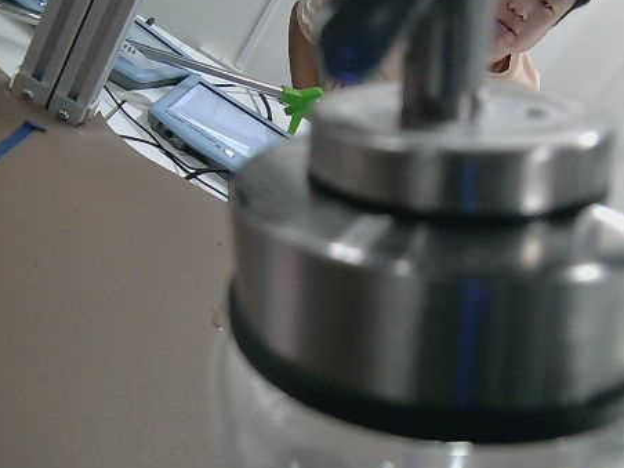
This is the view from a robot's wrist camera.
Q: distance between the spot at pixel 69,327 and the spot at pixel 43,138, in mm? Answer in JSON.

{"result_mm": 213}

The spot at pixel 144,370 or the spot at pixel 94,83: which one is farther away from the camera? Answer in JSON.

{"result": "spot at pixel 94,83"}

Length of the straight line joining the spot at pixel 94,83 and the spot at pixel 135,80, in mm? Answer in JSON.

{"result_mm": 393}

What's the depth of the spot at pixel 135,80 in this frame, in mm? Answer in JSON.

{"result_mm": 949}

